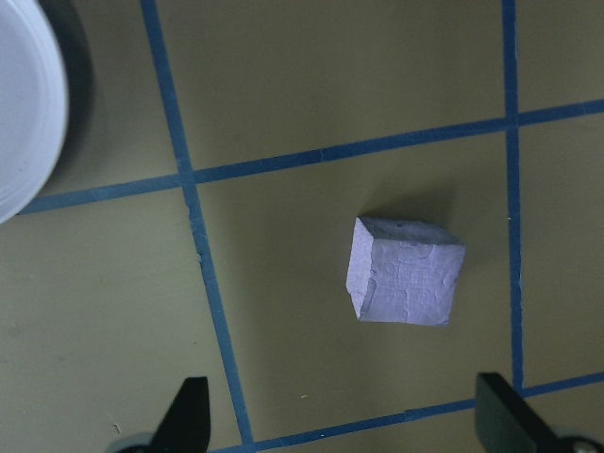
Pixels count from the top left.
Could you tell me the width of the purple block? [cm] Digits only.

8.1

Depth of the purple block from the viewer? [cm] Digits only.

29.8

